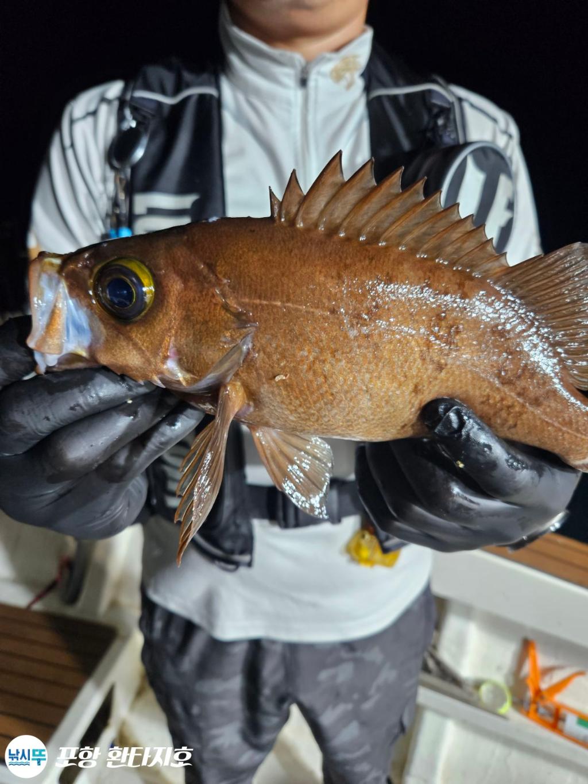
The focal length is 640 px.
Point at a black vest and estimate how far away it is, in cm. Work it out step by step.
Pixel: (198, 129)
Edges: (147, 143), (459, 108)
Size in pixels = sqrt((459 - 147)**2 + (143 - 108)**2) = 314 px
True size ~ 23.9 cm
Depth = focal length * true size / size in pixels = 640 * 23.9 / 314 = 48.7 cm
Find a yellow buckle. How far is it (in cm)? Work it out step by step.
Pixel: (369, 550)
Edges: (349, 540), (394, 563)
Size in pixels = sqrt((394 - 349)**2 + (563 - 540)**2) = 51 px
True size ~ 4.2 cm
Depth = focal length * true size / size in pixels = 640 * 4.2 / 51 = 52.7 cm
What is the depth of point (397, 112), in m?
0.50
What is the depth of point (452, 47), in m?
0.62
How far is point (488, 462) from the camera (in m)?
0.36
